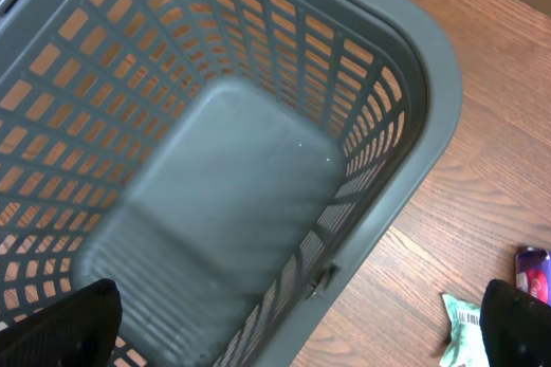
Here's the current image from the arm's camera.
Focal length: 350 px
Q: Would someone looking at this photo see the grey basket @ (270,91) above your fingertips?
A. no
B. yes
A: B.
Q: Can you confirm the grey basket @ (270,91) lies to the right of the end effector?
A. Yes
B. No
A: B.
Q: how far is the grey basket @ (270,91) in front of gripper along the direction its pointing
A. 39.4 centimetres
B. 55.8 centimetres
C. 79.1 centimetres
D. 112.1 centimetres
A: A.
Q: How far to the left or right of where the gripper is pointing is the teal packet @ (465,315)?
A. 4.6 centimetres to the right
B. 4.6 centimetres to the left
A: A.
